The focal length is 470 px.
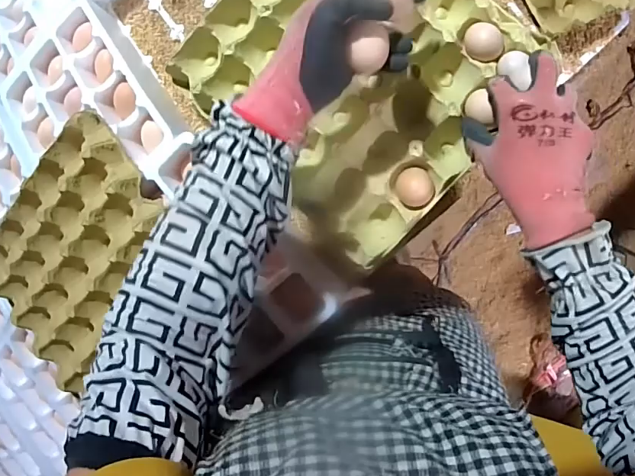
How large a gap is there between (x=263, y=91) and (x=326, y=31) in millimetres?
60

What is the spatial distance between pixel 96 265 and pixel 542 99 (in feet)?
1.52

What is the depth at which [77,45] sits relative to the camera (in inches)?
19.02

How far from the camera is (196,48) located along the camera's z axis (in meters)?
0.44

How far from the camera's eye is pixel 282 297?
49.0 cm

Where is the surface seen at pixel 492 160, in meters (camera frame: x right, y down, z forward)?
(0.138, -0.060, 0.349)

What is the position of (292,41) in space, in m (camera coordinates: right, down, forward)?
(-0.018, -0.132, 0.296)

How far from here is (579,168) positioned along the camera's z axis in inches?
12.60

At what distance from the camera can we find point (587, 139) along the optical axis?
31.7cm

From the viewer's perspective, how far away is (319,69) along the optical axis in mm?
311

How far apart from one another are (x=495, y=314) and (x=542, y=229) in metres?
1.07

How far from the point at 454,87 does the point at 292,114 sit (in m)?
0.20

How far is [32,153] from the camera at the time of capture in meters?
0.49

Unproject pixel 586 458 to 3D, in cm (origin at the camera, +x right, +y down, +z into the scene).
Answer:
(16.8, 14.7, 24.0)

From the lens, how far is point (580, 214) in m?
0.31

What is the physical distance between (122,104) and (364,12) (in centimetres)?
33.2

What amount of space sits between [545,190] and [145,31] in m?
0.49

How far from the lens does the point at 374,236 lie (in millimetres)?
457
